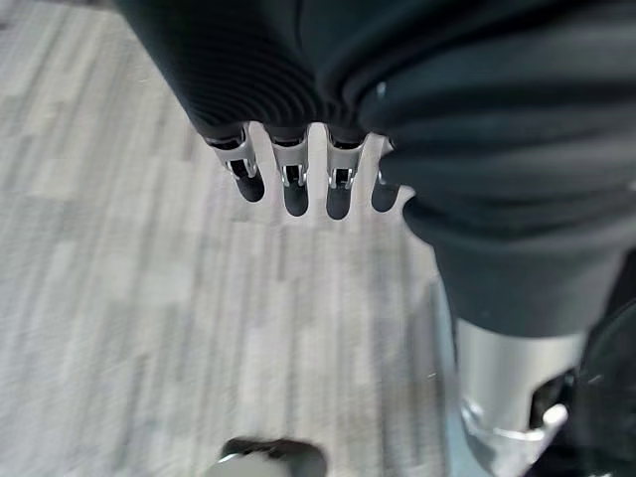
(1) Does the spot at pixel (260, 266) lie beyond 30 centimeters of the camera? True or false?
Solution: true
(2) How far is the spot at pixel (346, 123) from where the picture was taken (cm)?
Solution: 8.9 centimeters
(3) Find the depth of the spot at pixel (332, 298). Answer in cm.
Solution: 61.5 centimeters
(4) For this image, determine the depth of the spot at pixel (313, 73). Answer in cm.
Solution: 6.6 centimeters
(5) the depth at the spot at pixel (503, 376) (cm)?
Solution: 8.5 centimeters
